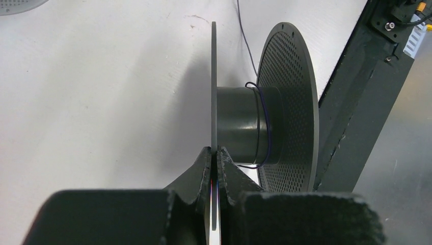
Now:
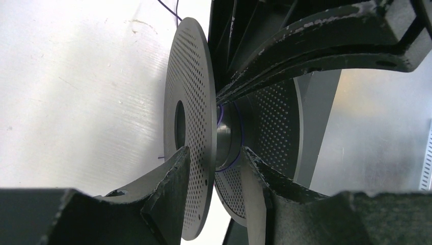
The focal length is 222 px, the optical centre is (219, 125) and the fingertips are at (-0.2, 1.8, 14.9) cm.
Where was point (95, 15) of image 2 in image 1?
[159, 10]
